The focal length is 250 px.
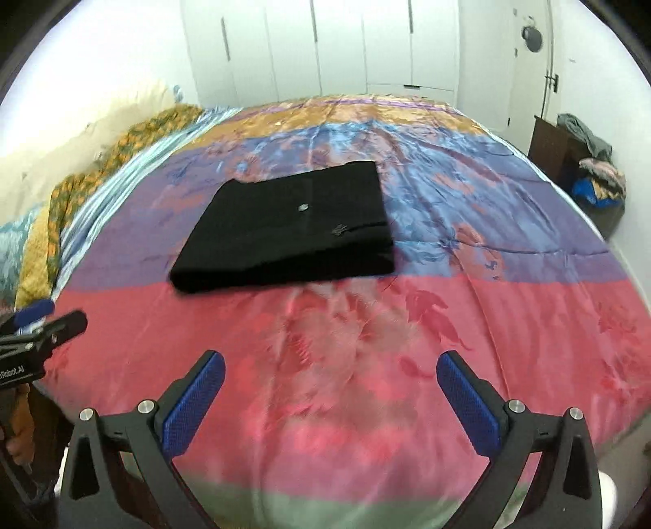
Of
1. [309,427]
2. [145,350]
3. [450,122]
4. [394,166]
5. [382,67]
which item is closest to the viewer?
[309,427]

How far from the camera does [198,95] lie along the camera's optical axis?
1688 mm

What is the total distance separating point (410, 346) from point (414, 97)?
1.588 metres

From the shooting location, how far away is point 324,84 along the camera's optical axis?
167.8cm

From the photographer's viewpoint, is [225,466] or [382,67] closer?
[225,466]

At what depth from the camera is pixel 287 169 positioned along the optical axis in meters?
0.525

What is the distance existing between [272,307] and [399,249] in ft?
0.591

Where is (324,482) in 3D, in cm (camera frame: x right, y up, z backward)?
(-0.4, -15.6, -14.7)

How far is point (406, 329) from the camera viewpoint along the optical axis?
243mm

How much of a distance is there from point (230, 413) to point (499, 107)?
3.250 metres

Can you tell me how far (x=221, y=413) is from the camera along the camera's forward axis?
0.634 feet

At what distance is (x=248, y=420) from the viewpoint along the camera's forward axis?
7.42 inches

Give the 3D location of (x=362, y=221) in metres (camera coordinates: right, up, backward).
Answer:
(0.040, 0.071, -0.298)

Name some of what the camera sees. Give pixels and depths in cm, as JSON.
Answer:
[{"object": "pants", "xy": [293, 227], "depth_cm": 31.7}]

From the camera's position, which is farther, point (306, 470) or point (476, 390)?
point (306, 470)

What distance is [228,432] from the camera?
18.0cm

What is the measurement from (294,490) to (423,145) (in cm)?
71.5

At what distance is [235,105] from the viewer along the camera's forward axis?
1823mm
